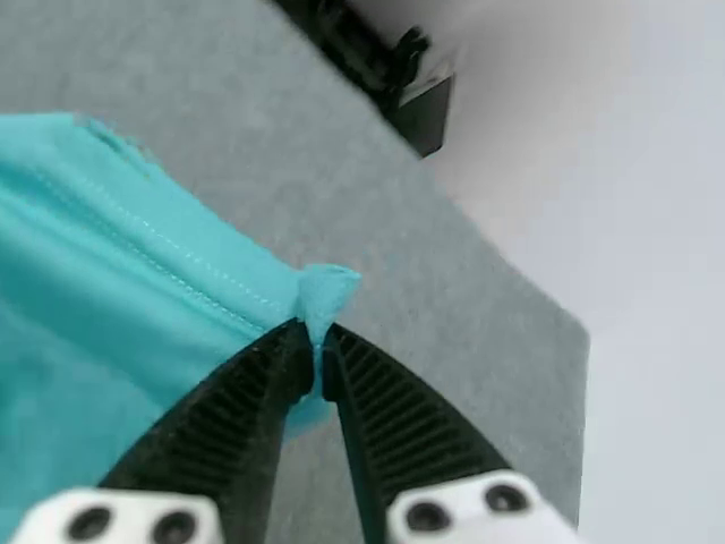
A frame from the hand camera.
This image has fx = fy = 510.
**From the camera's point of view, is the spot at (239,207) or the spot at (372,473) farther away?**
The spot at (239,207)

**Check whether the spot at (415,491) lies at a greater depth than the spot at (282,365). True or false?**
False

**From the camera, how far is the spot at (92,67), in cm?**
Approximately 29.9 centimeters

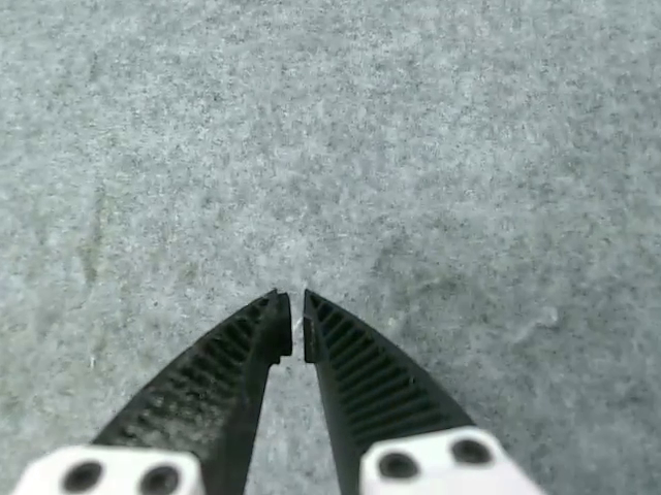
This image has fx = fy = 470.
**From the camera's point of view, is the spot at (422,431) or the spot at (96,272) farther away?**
The spot at (96,272)

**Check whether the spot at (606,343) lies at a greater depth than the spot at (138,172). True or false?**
False

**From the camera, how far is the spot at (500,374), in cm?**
Approximately 15.2 centimeters

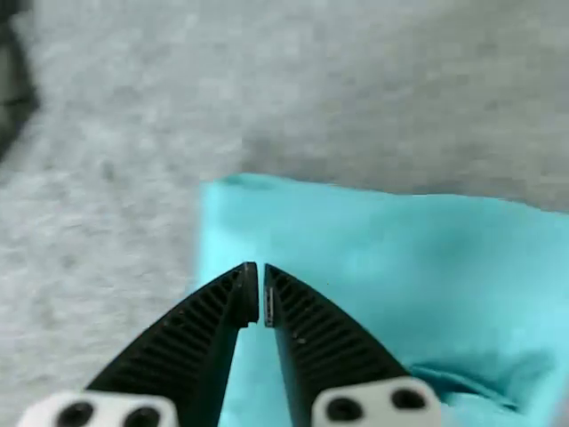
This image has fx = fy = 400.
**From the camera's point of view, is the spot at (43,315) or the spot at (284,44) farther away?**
The spot at (43,315)

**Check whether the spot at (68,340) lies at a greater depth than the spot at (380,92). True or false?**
True

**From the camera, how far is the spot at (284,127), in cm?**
Approximately 16.0 centimeters

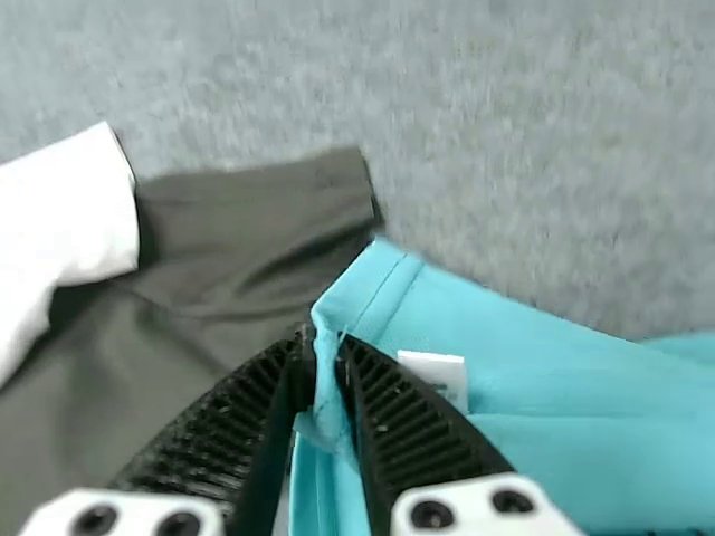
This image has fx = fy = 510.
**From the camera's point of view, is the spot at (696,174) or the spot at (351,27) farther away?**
The spot at (351,27)

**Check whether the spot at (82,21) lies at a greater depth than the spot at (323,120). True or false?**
True

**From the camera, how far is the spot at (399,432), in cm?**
Approximately 9.2 centimeters

